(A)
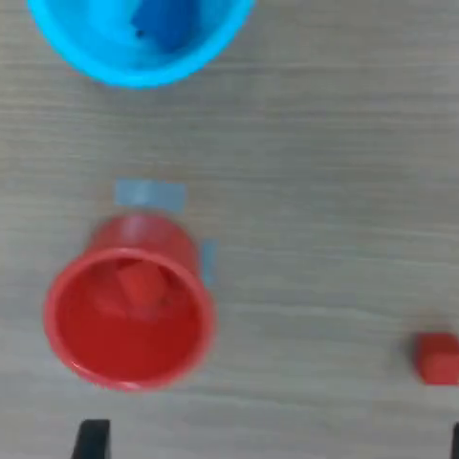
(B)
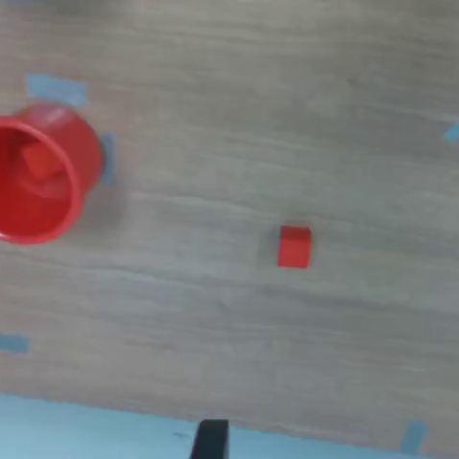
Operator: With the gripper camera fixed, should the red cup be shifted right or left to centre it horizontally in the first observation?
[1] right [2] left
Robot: 1
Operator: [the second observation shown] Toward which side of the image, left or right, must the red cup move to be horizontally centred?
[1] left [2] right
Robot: 2
